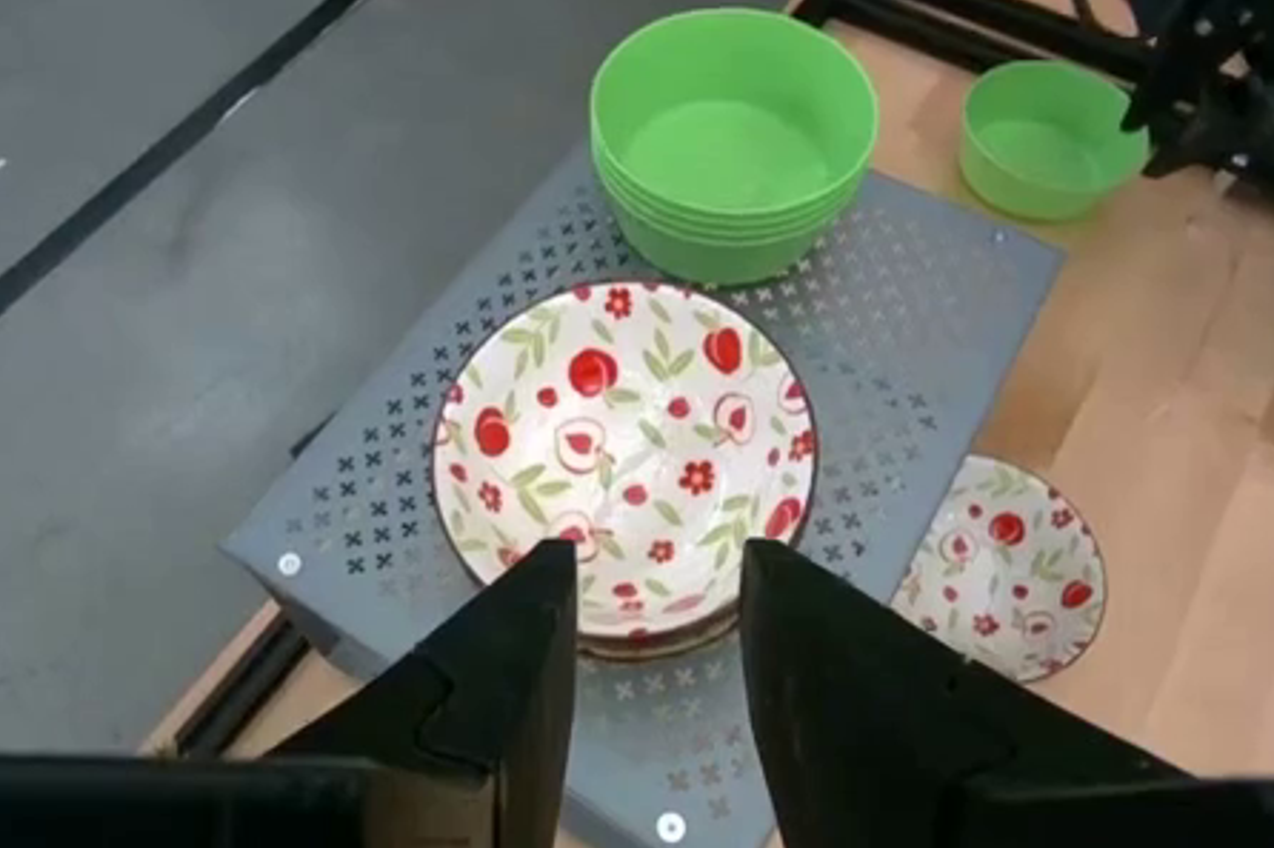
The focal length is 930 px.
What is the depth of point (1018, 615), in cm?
48.6
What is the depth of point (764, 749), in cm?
9.4
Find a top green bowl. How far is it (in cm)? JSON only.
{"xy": [735, 101], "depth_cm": 44.4}
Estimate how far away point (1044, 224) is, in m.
0.638
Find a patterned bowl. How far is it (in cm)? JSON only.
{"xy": [627, 418], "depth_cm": 33.5}
